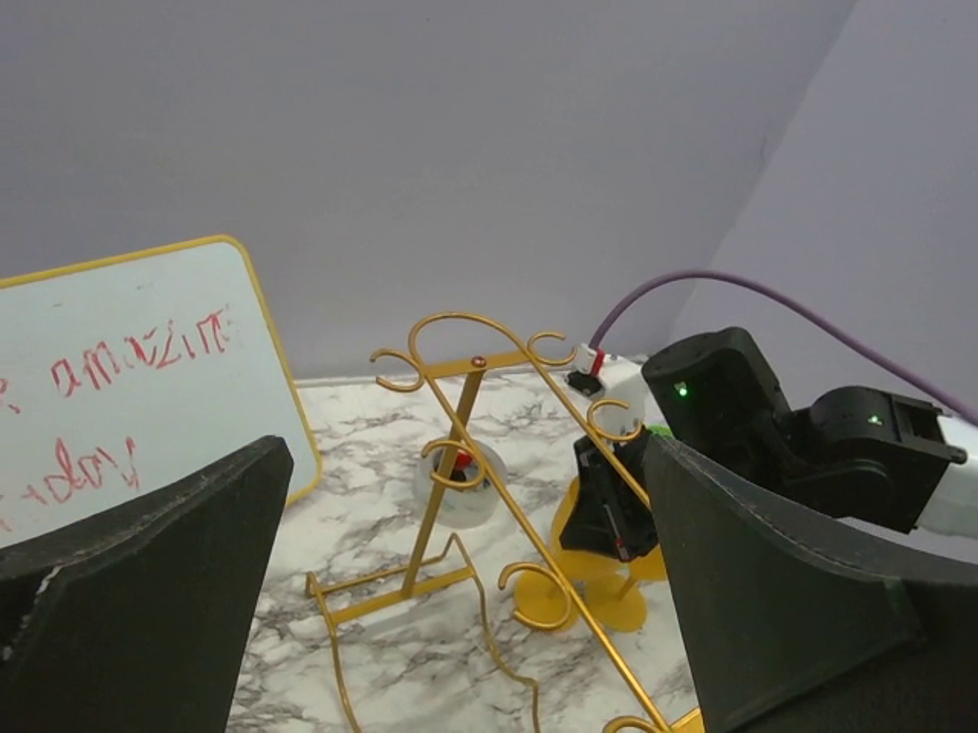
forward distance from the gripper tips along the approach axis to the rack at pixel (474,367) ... 6.6 inches.
